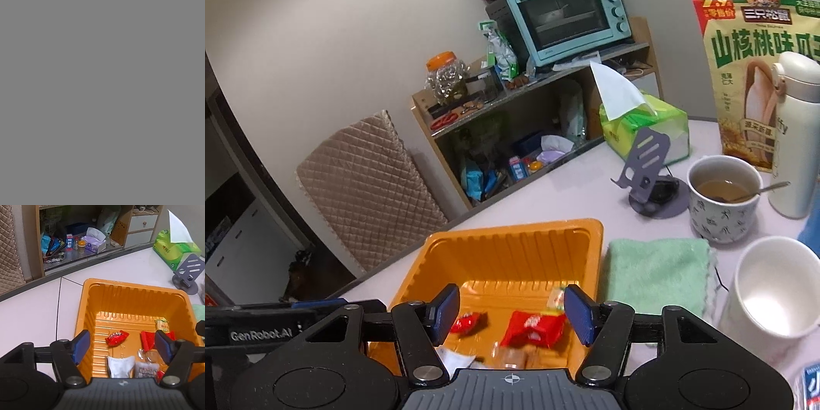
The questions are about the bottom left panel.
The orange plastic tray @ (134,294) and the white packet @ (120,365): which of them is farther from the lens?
The orange plastic tray.
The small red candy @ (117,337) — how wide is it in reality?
About 2.4 cm.
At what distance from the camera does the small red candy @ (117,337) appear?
About 28.6 cm.
